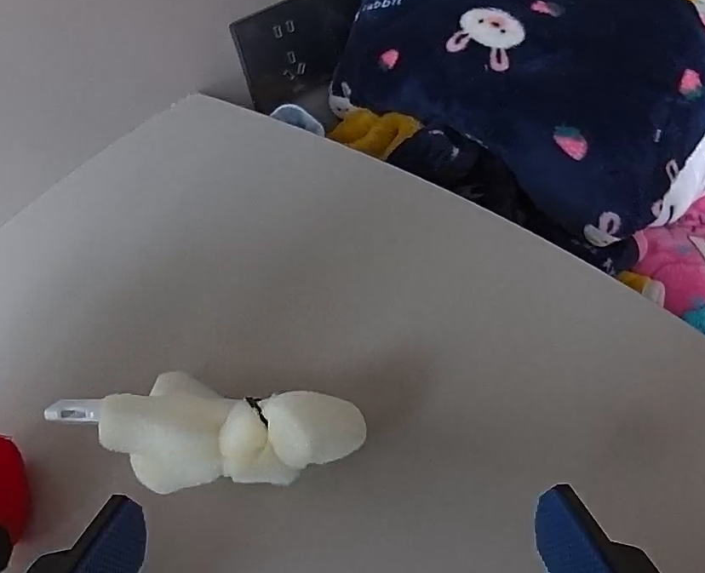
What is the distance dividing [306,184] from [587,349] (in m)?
0.153

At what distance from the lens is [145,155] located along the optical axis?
31.1 centimetres

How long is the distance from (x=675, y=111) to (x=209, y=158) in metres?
0.282

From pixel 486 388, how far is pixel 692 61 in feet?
0.856

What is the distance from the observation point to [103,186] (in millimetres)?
297

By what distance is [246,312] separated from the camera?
205 millimetres

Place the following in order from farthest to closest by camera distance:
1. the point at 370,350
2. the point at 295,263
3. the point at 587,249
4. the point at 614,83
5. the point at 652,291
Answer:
the point at 652,291
the point at 587,249
the point at 614,83
the point at 295,263
the point at 370,350

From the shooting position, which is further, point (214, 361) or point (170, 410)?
point (214, 361)

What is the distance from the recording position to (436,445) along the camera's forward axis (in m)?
0.155

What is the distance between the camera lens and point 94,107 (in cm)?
31.4

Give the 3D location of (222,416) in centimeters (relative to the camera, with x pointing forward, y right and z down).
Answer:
(14.0, -3.6, 3.6)

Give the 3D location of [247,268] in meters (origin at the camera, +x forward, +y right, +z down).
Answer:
(0.221, -0.045, -0.008)

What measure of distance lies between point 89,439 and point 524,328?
0.167m

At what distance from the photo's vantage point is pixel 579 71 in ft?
0.914

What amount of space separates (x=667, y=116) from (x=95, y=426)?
0.344 m

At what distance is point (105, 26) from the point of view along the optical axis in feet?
0.948

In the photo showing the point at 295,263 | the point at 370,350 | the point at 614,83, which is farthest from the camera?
the point at 614,83

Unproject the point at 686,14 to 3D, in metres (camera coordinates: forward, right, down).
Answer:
(0.250, 0.211, -0.182)

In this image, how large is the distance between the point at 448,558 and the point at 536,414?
0.055 m

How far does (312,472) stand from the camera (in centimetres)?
15.5

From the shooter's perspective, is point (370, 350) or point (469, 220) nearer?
point (370, 350)

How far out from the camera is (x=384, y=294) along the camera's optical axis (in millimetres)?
200

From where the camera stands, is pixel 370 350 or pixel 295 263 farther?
pixel 295 263
